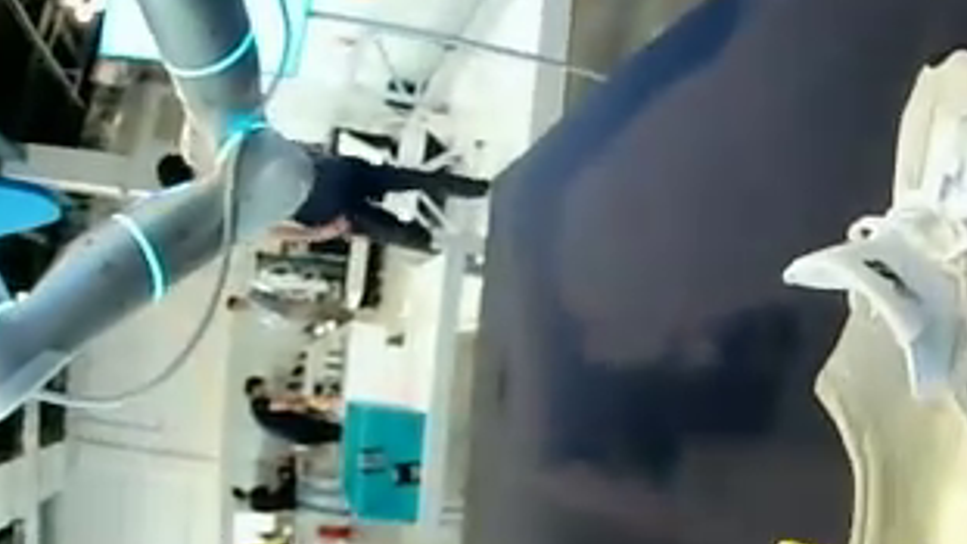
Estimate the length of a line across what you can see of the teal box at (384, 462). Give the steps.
Real size ≈ 29.5 cm
Edge pixels: (384, 405), (384, 520)
Apparent size = 520 - 405 = 115 px
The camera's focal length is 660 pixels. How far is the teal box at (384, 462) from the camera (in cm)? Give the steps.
Distance = focal length * real size / apparent size = 660 * 29.5 / 115 = 169.3 cm
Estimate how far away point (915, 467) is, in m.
0.252
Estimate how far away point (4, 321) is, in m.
0.436
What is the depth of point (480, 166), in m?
3.562
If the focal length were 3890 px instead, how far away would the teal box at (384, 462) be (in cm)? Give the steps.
Distance = focal length * real size / apparent size = 3890 * 29.5 / 115 = 997.9 cm
